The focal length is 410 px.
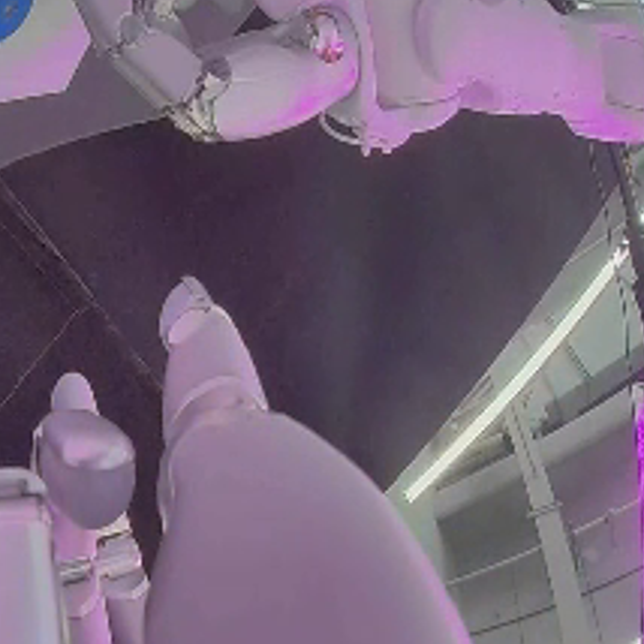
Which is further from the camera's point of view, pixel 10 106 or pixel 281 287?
pixel 281 287

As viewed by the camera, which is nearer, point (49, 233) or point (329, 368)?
point (49, 233)

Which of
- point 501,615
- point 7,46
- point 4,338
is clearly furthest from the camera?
point 501,615

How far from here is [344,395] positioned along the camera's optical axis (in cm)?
110.3

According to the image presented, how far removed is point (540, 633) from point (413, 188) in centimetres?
225.0

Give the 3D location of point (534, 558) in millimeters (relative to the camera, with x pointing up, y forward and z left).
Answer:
(-1086, 2346, -1441)

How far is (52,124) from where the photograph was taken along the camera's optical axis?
1.162ft

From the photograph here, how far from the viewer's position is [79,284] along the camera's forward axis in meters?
0.82

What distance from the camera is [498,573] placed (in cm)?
241.1

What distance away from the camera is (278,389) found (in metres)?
1.05

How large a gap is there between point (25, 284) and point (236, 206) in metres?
0.47

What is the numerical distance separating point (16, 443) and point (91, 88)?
22.46 inches

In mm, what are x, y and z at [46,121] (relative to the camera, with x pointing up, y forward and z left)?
(179, 337, 255)

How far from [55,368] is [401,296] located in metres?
0.80

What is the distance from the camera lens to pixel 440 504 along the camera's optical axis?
2.79 meters

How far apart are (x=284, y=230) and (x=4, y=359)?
0.62 meters

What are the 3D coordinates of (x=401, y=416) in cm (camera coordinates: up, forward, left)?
(-20.6, 116.5, -23.1)

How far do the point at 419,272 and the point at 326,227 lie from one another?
244 millimetres

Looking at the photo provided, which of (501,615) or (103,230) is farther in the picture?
(501,615)

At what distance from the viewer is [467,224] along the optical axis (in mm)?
968

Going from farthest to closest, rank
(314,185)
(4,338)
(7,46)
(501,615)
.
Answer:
1. (501,615)
2. (314,185)
3. (4,338)
4. (7,46)

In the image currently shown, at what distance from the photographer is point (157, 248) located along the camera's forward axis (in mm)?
847

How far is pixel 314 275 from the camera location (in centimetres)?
94.7
